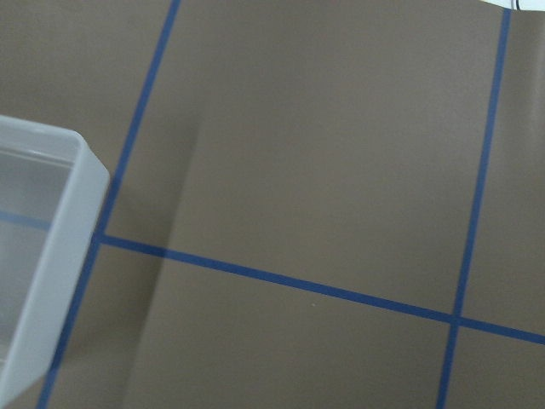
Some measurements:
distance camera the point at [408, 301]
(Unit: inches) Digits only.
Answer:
17.0
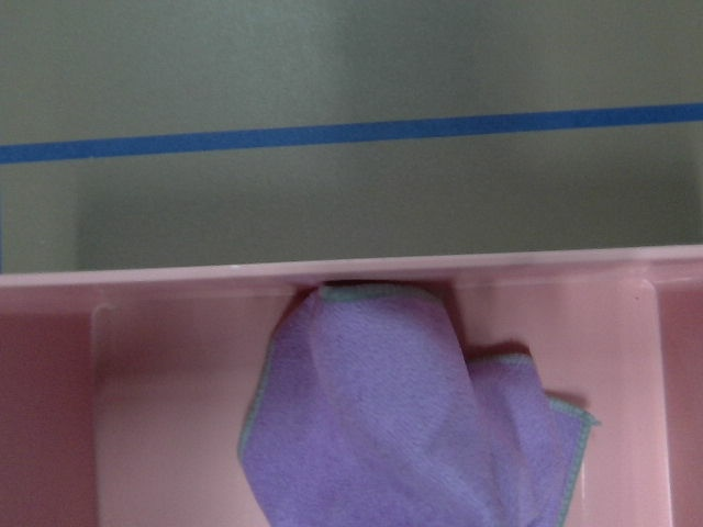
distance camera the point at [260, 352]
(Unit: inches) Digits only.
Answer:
10.7
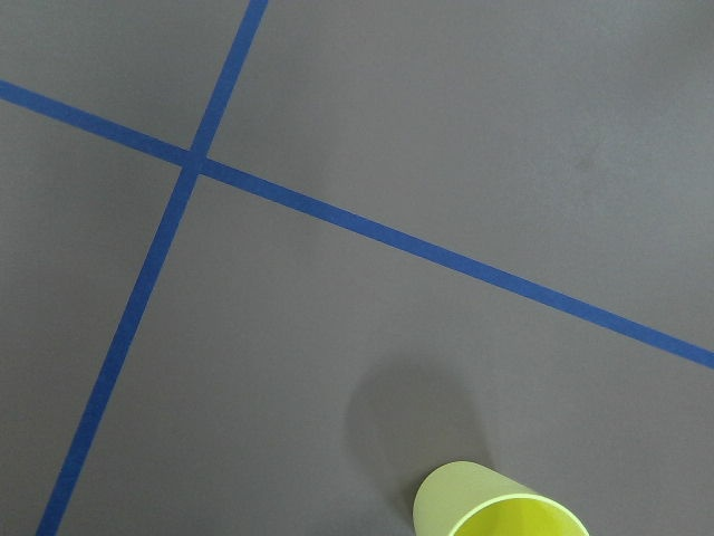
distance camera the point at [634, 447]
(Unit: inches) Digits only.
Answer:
12.6
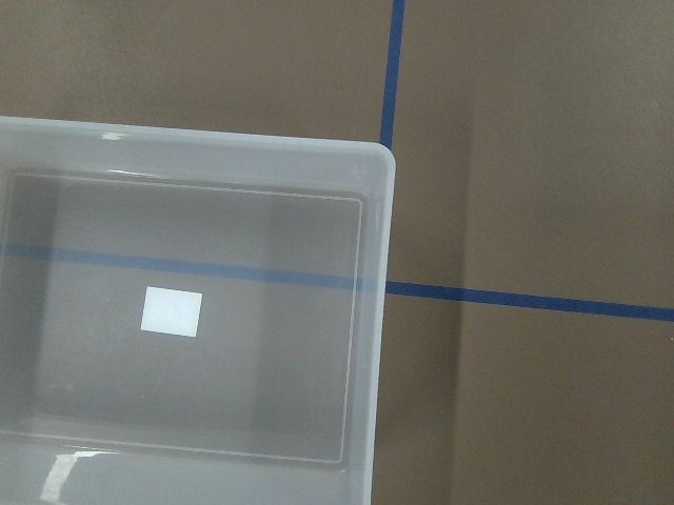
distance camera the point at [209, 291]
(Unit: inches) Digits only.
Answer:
15.5
